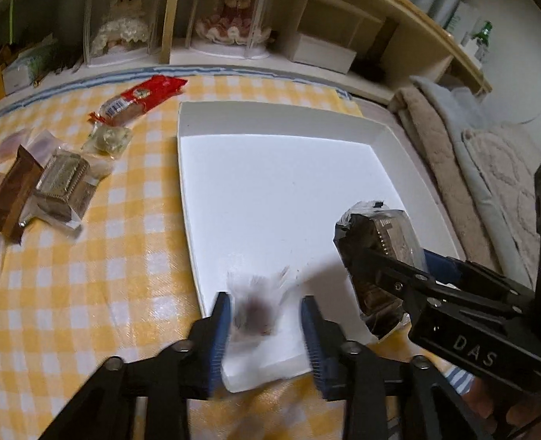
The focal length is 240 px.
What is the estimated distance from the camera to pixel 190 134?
28.2 centimetres

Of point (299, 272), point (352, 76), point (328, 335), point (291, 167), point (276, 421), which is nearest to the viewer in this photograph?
point (328, 335)

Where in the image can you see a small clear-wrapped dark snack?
(255, 310)

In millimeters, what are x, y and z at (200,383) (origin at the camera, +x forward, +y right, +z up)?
(62, -22, -51)

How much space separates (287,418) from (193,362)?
0.464 ft

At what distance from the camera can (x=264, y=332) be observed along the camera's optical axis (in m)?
0.187

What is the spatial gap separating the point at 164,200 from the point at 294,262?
0.471 feet

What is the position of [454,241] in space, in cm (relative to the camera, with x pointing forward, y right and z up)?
(35.4, 33.8, -3.4)

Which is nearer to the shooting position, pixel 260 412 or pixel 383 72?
pixel 260 412

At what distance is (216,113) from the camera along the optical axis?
26.9 cm

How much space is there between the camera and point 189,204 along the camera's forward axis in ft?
0.773

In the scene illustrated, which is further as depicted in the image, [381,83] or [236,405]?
[381,83]

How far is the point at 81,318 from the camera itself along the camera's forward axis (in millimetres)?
148

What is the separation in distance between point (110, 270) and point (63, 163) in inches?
5.40

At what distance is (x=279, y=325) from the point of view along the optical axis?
0.196 m

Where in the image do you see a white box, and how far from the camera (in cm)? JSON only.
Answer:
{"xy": [287, 122], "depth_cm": 30.4}

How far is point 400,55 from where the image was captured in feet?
1.952

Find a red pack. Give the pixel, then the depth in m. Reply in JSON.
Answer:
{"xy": [151, 89], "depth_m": 0.284}

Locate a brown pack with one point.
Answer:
(14, 193)

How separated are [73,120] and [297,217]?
1.141 ft

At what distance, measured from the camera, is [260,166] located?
0.284 metres

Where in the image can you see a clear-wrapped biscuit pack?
(381, 231)
